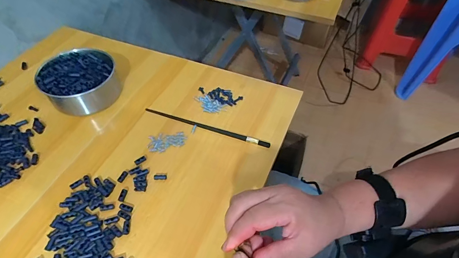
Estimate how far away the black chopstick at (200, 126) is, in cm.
48.0
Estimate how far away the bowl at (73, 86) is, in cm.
50.4
